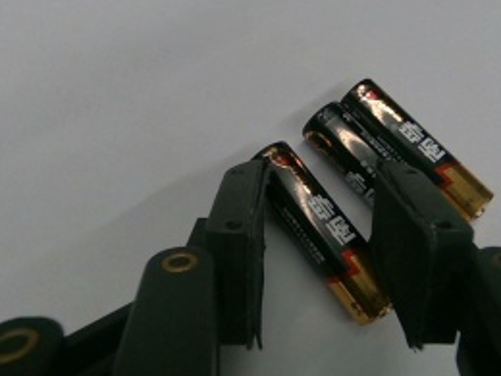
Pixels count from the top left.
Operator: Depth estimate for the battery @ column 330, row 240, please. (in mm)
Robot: Depth: 109 mm.
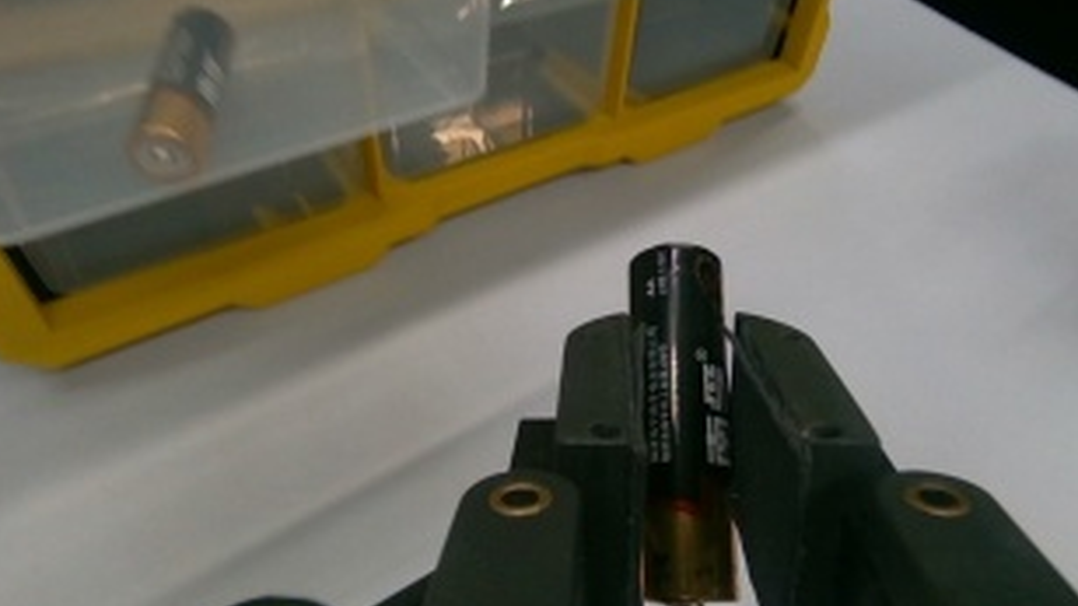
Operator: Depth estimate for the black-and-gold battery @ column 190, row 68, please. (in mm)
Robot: Depth: 145 mm.
